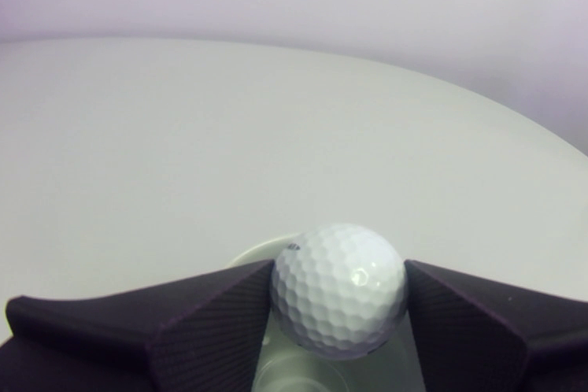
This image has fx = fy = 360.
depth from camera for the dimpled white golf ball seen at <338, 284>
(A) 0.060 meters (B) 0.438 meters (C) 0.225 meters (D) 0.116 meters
D
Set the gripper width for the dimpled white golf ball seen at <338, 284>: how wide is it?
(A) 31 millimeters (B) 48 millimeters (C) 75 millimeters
B
